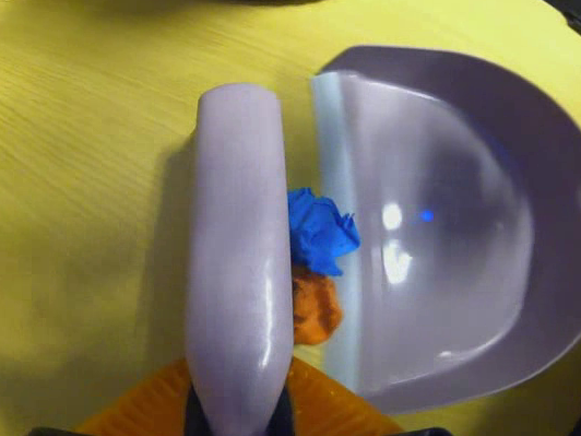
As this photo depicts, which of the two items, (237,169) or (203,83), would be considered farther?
(203,83)

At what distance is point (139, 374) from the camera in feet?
0.487

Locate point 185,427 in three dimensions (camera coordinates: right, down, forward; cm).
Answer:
(-3.0, 7.6, 8.8)

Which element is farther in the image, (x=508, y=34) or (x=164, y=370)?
(x=508, y=34)

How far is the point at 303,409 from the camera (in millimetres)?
105

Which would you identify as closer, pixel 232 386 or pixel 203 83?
pixel 232 386

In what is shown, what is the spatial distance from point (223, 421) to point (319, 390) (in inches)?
1.49

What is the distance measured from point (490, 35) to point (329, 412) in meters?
0.380

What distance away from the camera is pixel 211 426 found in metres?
0.098

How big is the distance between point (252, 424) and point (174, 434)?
2.7cm

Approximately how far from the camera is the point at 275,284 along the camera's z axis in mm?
119

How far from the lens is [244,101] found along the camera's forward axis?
14.5cm

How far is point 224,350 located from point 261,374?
0.050 ft

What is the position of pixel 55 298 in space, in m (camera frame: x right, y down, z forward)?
(-0.122, 0.051, 0.149)

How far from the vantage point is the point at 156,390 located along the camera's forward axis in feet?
0.354

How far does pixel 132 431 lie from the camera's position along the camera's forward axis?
0.265 ft

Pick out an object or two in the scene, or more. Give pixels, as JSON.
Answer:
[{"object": "blue paper wad", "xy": [320, 231]}]

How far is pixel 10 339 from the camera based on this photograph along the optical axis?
13.7cm
